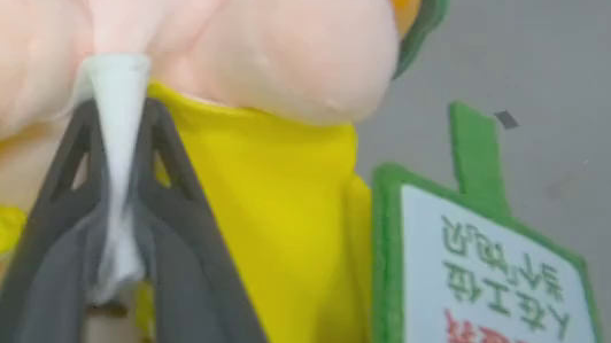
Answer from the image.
The spot at pixel column 115, row 80 — depth? Roughly is fine.
Answer:
about 10 cm
I'm trying to figure out if the point at column 494, row 94 or the point at column 116, row 168 is closer to the camera. Which?
Answer:
the point at column 116, row 168
dist the spot at pixel column 115, row 80 to the point at column 213, row 83? Roughly is fine.
Answer:
about 2 cm
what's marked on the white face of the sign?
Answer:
Chinese characters in green and red
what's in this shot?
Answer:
A blurry close-up of a dark gripper at a plush-looking toy with pale pink rounded parts and a bright yellow section, next to a green-framed white sign with Chinese writing, over a grey surface.
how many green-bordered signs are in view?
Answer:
just one
Determine whether the point at column 487, row 26 or the point at column 184, row 32 is closer to the camera.
Answer:
the point at column 184, row 32
